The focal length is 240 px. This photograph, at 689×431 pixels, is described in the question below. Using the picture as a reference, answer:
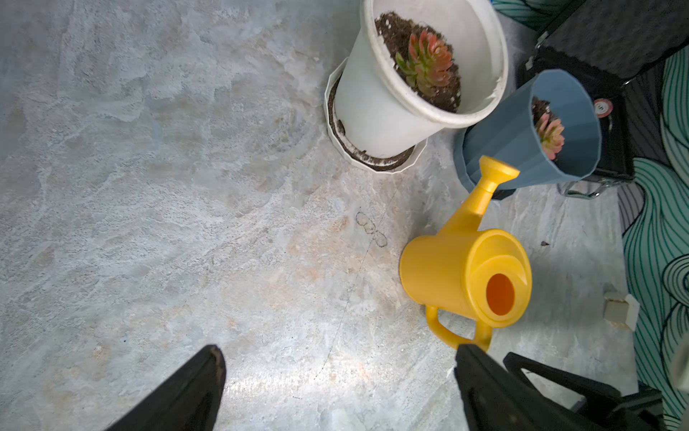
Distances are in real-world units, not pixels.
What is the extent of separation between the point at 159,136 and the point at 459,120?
0.312 meters

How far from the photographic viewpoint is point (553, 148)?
0.336 m

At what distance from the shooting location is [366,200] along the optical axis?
34.1 centimetres

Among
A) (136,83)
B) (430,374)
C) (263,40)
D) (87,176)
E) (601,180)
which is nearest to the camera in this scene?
(87,176)

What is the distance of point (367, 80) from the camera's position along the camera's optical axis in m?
0.231

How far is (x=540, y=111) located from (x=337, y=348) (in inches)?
16.76

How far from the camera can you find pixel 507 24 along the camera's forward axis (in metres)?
0.481

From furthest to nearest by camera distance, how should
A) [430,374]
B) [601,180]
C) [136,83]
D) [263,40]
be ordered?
[601,180] > [430,374] > [263,40] > [136,83]

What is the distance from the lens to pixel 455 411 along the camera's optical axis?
0.350m

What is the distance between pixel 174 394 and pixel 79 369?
26.3 centimetres

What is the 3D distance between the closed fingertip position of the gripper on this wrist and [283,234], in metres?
0.217

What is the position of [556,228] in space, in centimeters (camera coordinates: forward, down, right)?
(47.0, 1.8, 42.2)

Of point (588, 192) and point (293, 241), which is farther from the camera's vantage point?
point (588, 192)

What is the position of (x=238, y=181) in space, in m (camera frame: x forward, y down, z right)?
(0.288, -0.041, -0.121)

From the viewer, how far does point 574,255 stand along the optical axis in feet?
1.572

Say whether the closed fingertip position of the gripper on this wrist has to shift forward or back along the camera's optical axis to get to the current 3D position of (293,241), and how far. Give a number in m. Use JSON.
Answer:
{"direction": "forward", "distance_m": 0.206}

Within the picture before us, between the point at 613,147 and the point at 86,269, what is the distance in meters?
0.925

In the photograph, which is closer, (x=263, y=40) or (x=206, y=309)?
(x=206, y=309)

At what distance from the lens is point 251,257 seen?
0.928ft

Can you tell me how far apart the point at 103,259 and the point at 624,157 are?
3.063 feet

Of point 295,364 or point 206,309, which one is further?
point 295,364

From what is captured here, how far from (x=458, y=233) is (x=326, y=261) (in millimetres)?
162

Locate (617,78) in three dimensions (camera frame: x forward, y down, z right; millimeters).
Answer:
(543, -296, 624)

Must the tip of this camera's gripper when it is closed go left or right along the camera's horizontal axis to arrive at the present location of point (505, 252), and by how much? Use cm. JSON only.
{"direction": "right", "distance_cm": 17.2}

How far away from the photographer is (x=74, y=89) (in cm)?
24.6

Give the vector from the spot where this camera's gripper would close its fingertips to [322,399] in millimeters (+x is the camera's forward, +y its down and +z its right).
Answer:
(198, 155, -22)

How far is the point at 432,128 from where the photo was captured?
0.255 m
